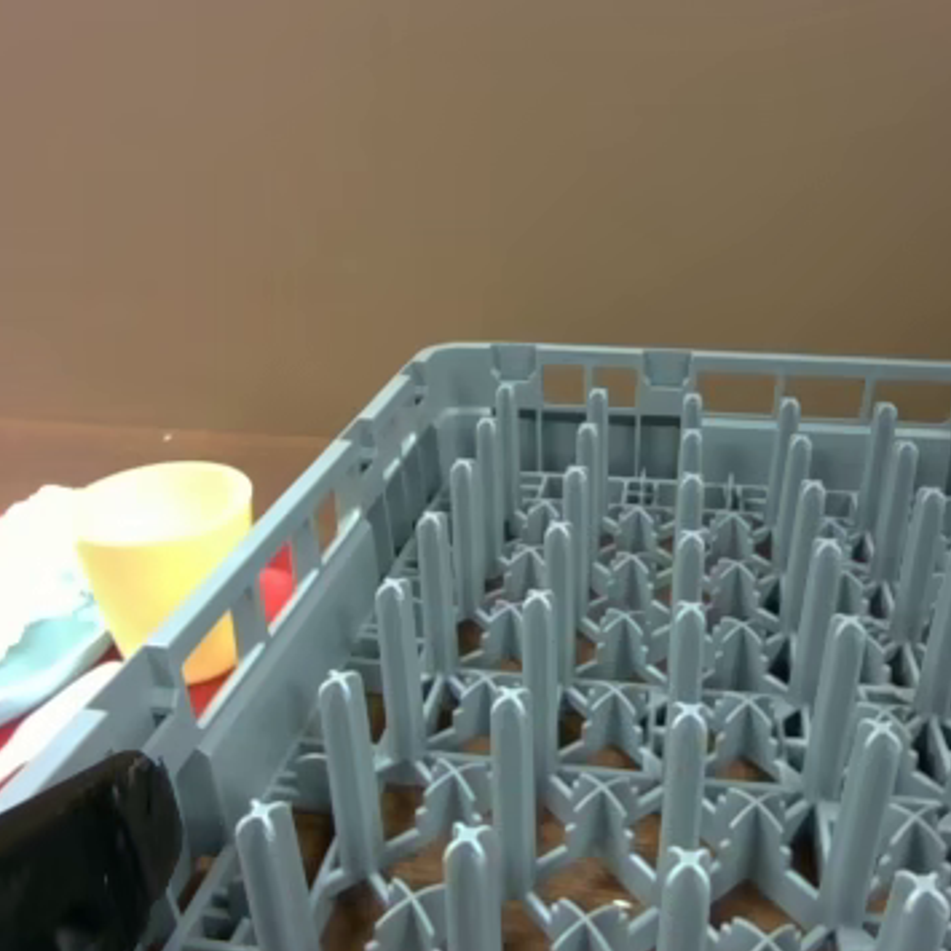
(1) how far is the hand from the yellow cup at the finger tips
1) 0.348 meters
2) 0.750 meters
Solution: 1
